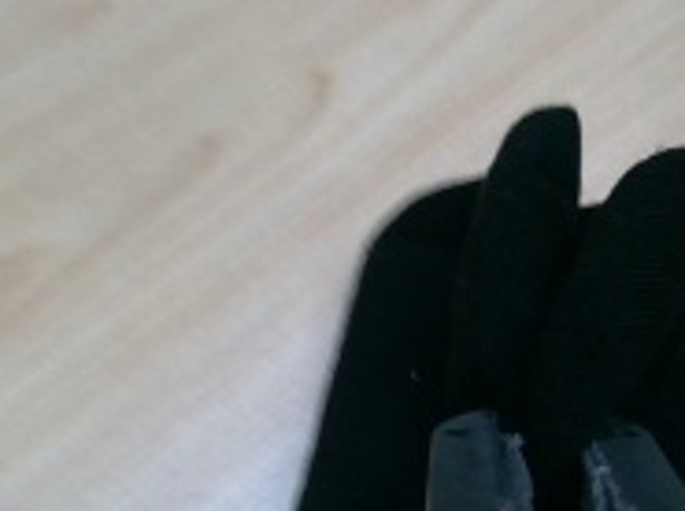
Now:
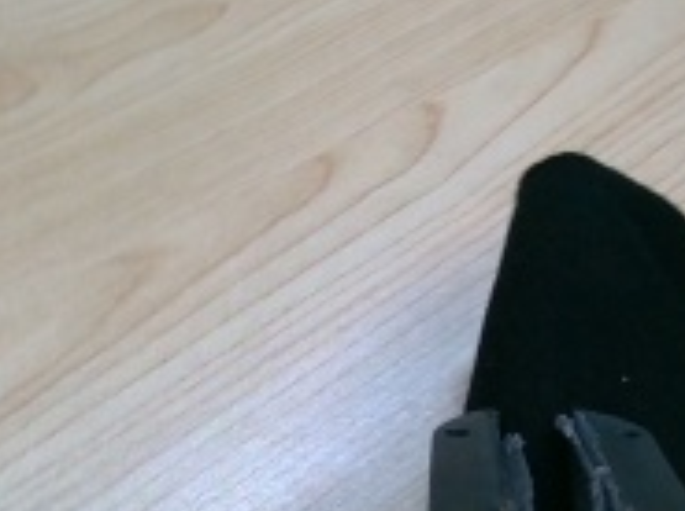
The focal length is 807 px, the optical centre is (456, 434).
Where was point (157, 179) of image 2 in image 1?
[34, 180]
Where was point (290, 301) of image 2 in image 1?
[169, 286]
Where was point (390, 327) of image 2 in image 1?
[274, 301]
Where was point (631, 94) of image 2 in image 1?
[537, 36]
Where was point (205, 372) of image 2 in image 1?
[79, 366]
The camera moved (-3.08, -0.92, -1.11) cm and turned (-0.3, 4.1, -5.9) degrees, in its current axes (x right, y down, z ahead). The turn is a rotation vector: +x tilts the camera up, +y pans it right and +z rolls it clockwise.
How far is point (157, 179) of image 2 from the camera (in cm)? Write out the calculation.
Same point in image 1: (34, 180)
Lens distortion: small
Corrected for the turn = (34, 180) rotated by (0.3, -4.1, 5.9) degrees = (-13, 118)
Disparity in x = -13 - 157 = -170 px
Pixels from centre = -13 - 456 = -469 px
Depth = (focal length * move right - pixels from centre * move ahead) / disparity = (807 * (-3.08) - (-469) * (-1.11)) / (-170) = (-2485.56 - 520.59) / (-170) = -3006.15 / (-170) = 17.7 cm
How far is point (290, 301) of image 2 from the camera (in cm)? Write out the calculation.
Same point in image 1: (169, 286)
Lens distortion: small
Corrected for the turn = (169, 286) rotated by (0.3, -4.1, 5.9) degrees = (120, 245)
Disparity in x = 120 - 290 = -170 px
Pixels from centre = 120 - 456 = -336 px
Depth = (focal length * move right - pixels from centre * move ahead) / disparity = (807 * (-3.08) - (-336) * (-1.11)) / (-170) = (-2485.56 - 372.96) / (-170) = -2858.52 / (-170) = 16.8 cm
